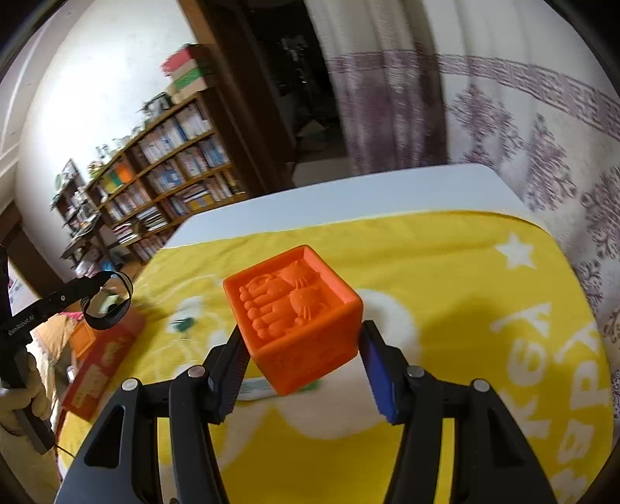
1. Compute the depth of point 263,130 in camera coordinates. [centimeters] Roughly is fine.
148 cm
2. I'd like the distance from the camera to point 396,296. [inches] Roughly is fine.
9 in
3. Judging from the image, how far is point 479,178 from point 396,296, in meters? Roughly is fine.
0.31 m
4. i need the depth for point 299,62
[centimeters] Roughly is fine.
264 cm
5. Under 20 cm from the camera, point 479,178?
no
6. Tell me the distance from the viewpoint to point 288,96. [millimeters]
2863 mm
